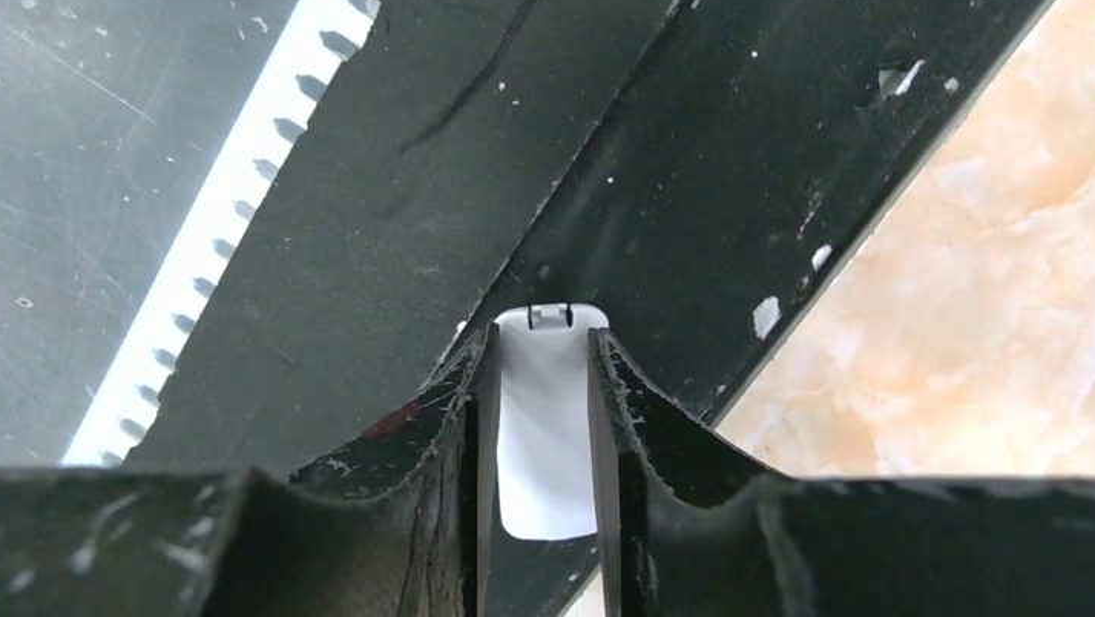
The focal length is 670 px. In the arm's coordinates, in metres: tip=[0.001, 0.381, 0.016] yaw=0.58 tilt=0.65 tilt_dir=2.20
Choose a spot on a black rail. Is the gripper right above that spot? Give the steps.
Black rail: pixel (709, 111)
Where the gripper would land: (543, 344)
Gap right in the image ≈ 0.035 m
Gap up in the image ≈ 0.051 m
Image right, in the arm's axes = (cos(yaw), sin(yaw)) = (cos(0.58), sin(0.58)) = (0.836, 0.548)
Image up, in the arm's axes = (-sin(yaw), cos(yaw)) = (-0.548, 0.836)
Move = gap right × image right + gap up × image up = 0.035 × (0.836, 0.548) + 0.051 × (-0.548, 0.836) = (0.001, 0.062) m
New position = tip + move = (0.001, 0.381) + (0.001, 0.062) = (0.002, 0.443) m
Distance to move = √(0.001² + 0.062²) = 0.062 m
Lined up (within 0.02 m)? 0.062 ≥ 0.02, so no
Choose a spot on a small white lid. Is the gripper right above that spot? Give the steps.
Small white lid: pixel (543, 448)
Where the gripper would land: (543, 344)
Gap right in the image ≈ 0.000 m
Gap up in the image ≈ -0.025 m
Image right, in the arm's axes = (cos(yaw), sin(yaw)) = (cos(0.58), sin(0.58)) = (0.836, 0.548)
Image up, in the arm's axes = (-sin(yaw), cos(yaw)) = (-0.548, 0.836)
Move = gap right × image right + gap up × image up = 0.000 × (0.836, 0.548) + (-0.025) × (-0.548, 0.836) = (0.014, -0.021) m
New position = tip + move = (0.001, 0.381) + (0.014, -0.021) = (0.015, 0.360) m
Distance to move = √(0.014² + (-0.021)²) = 0.025 m
Lined up (within 0.02 m)? 0.025 ≥ 0.02, so no
